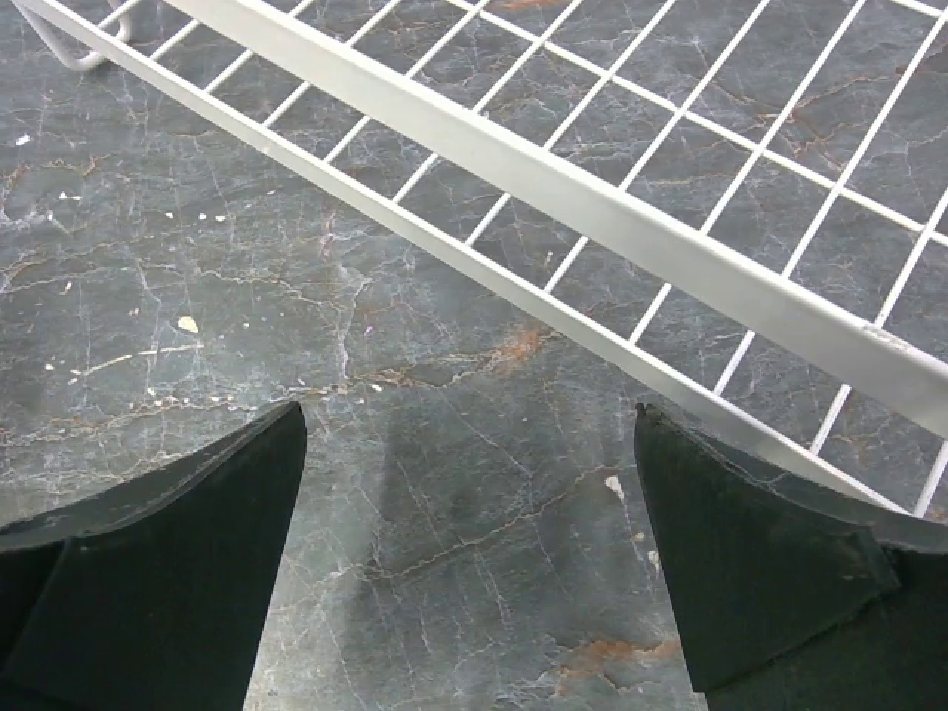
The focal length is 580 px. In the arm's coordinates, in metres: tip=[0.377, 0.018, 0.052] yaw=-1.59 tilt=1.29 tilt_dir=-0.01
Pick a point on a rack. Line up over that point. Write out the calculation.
Rack: pixel (593, 193)
Spot straight below the gripper: (469, 461)
Offset right in the picture ≈ 0.023 m
Offset up in the picture ≈ 0.019 m
Picture right, in the arm's axes = (cos(yaw), sin(yaw)) = (cos(-1.59), sin(-1.59)) = (-0.019, -1.000)
Picture up, in the arm's axes = (-sin(yaw), cos(yaw)) = (1.000, -0.019)
Move = offset right × picture right + offset up × picture up = 0.023 × (-0.019, -1.000) + 0.019 × (1.000, -0.019) = (0.019, -0.023) m
Goal = tip + move = (0.377, 0.018) + (0.019, -0.023) = (0.396, -0.005) m
Length of the move = √(0.019² + (-0.023)²) = 0.030 m
Lined up before the move (within 0.02 m)? 0.030 ≥ 0.02, so no
